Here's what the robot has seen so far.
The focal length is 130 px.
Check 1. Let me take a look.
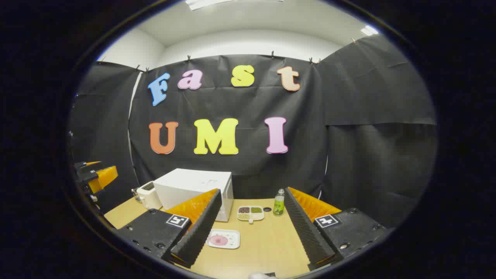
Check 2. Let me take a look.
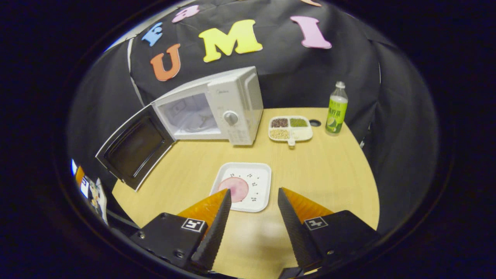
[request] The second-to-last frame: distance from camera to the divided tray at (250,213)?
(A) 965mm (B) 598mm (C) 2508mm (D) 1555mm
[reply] B
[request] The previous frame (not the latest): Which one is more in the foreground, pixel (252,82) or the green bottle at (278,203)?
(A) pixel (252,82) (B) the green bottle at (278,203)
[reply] B
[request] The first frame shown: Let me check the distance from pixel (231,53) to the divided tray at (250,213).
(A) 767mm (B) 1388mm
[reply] B
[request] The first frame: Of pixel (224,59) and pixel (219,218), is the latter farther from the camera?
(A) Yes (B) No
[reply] B
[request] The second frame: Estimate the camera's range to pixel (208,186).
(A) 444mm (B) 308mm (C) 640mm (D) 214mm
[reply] B
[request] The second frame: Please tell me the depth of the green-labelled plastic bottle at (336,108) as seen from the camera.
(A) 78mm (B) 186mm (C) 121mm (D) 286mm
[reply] D
